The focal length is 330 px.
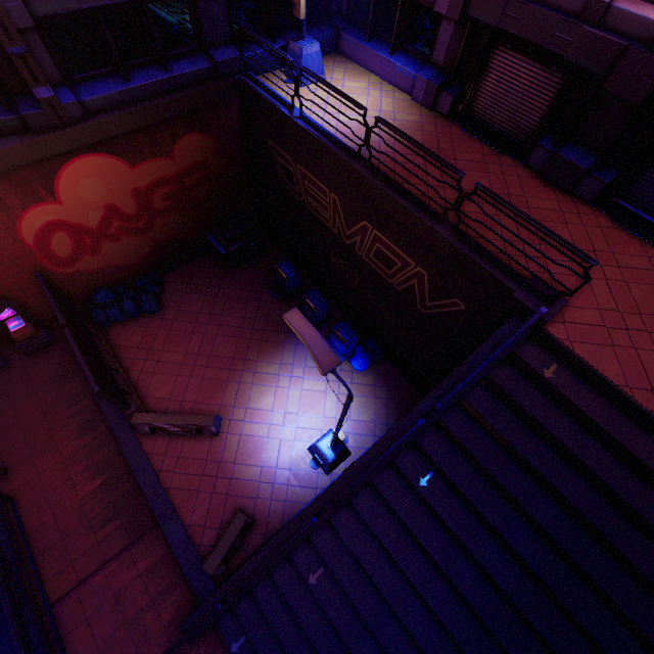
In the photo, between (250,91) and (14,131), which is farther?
(250,91)

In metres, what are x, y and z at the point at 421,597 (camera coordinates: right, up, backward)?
(2.02, -5.78, -6.99)

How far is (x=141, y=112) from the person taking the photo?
31.2 ft

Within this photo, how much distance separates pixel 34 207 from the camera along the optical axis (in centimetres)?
956

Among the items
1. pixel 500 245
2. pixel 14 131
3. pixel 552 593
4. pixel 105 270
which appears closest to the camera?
pixel 552 593

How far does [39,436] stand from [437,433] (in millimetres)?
12118

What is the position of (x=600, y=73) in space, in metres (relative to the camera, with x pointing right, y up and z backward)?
(6.09, 5.66, -7.29)

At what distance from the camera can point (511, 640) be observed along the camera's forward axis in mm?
6250

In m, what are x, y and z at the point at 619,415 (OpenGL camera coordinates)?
(5.63, -1.70, -6.29)

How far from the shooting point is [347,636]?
23.8ft

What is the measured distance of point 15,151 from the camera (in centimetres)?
834

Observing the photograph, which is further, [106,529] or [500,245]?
[106,529]

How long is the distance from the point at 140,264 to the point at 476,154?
12740 mm

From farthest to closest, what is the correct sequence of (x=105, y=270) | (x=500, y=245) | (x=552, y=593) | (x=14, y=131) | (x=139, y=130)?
(x=105, y=270)
(x=139, y=130)
(x=14, y=131)
(x=500, y=245)
(x=552, y=593)

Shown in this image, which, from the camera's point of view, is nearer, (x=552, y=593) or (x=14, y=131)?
(x=552, y=593)

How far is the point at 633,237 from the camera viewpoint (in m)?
8.26

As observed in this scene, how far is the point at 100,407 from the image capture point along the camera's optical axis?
429 inches

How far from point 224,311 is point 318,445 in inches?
258

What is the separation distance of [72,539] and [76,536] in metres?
0.10

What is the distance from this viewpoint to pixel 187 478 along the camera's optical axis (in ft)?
32.9

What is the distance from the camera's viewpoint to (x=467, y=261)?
7.35 m

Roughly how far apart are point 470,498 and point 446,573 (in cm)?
161

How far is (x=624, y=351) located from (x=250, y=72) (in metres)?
13.2
